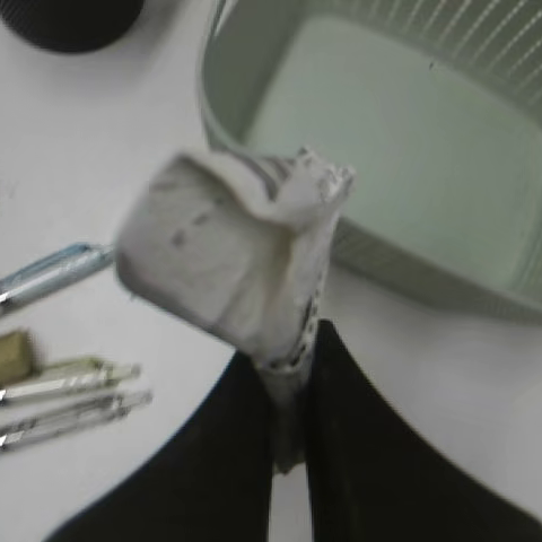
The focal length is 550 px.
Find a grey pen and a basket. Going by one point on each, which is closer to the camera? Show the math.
Grey pen: pixel (76, 262), depth ≈ 26.8 cm
Basket: pixel (492, 121), depth ≈ 31.8 cm
Comparison: 26.8 < 31.8
Closer: grey pen
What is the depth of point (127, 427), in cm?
26.0
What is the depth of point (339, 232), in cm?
21.5
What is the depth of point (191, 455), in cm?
7.2
